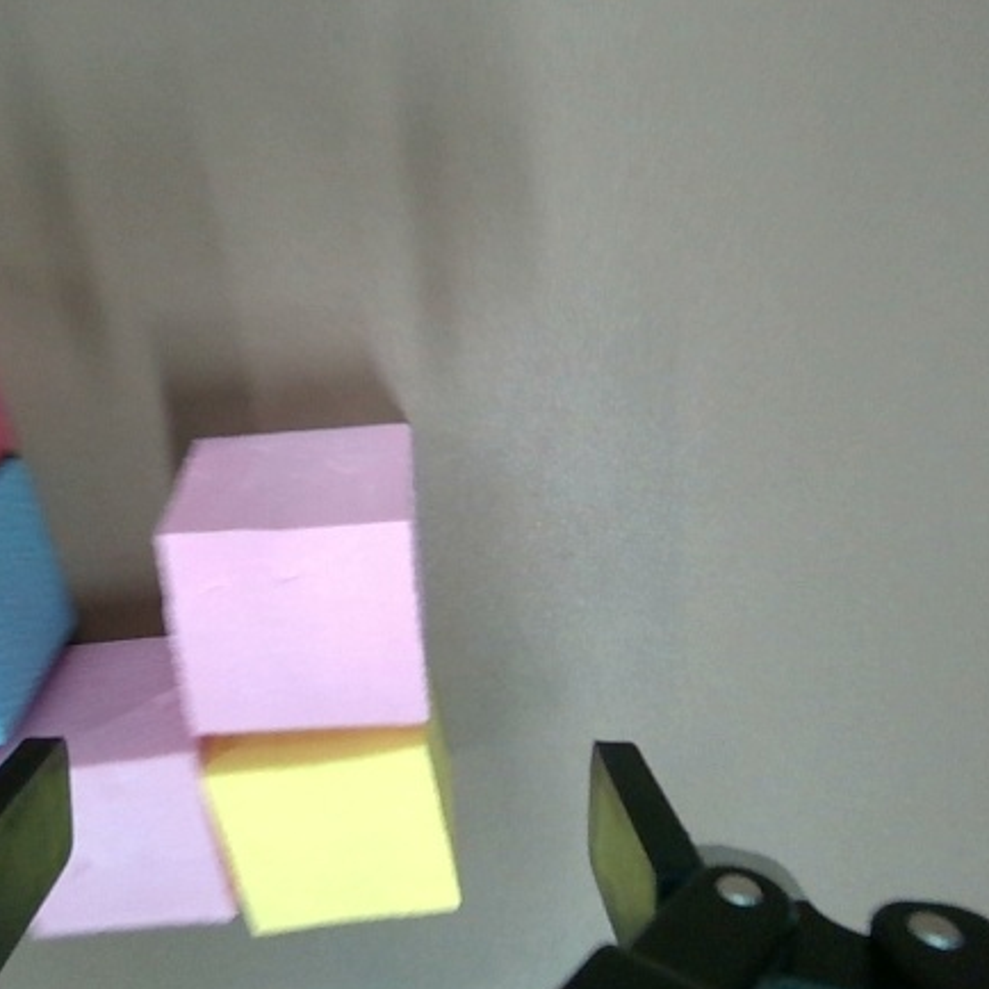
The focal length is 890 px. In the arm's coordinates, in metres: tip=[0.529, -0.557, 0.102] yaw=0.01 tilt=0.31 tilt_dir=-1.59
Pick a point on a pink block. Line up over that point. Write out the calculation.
Pink block: at (290, 577)
Going straight down, the gripper lands at: (341, 652)
Offset right in the picture ≈ -0.011 m
Offset up in the picture ≈ 0.020 m
Picture right, in the arm's axes = (cos(yaw), sin(yaw)) = (cos(0.01), sin(0.01)) = (1.000, 0.010)
Picture up, in the arm's axes = (-sin(yaw), cos(yaw)) = (-0.010, 1.000)
Move = offset right × picture right + offset up × picture up = -0.011 × (1.000, 0.010) + 0.020 × (-0.010, 1.000) = (-0.011, 0.020) m
Goal = tip + move = (0.529, -0.557) + (-0.011, 0.020) = (0.518, -0.537) m
Distance to move = √((-0.011)² + 0.020²) = 0.023 m
Lined up already (within 0.02 m)? 0.023 ≥ 0.02, so no
